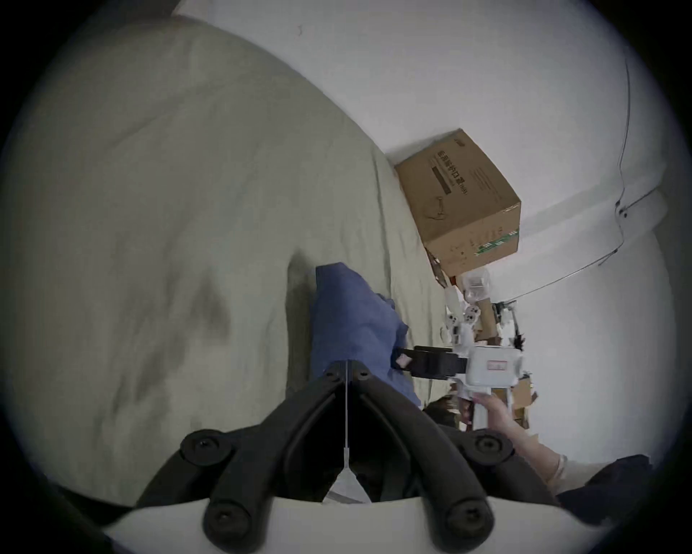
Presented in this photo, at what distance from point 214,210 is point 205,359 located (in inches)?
5.42

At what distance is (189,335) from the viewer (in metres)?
0.12

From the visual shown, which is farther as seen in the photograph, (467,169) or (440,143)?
(440,143)

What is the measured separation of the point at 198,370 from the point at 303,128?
1.584 ft

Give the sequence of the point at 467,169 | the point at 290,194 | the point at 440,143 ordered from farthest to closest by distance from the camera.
the point at 440,143 > the point at 467,169 > the point at 290,194

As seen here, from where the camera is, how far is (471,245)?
887 mm

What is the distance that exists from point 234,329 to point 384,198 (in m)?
0.60

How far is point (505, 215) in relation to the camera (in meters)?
0.69

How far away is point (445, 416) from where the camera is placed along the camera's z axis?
1.149 feet

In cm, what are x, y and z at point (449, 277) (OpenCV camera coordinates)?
(65.9, -0.6, 120.6)

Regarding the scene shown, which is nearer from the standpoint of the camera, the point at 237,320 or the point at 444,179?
the point at 237,320

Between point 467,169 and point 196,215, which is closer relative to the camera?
point 196,215

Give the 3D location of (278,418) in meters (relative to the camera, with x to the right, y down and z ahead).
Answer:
(-0.025, 0.051, 0.061)

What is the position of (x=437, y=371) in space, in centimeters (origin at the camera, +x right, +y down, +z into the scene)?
(13.7, 14.2, 27.1)

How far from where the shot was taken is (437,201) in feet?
2.89

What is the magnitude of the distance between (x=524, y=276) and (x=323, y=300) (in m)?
3.10

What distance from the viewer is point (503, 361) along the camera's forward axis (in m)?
0.23

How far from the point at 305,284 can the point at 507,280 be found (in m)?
2.96

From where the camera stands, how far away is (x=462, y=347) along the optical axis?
0.28 meters

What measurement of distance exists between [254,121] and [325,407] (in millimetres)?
393

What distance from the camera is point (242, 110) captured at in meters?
0.24

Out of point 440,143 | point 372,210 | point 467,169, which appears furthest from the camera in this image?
point 440,143

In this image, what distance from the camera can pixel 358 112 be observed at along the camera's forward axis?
0.80 metres
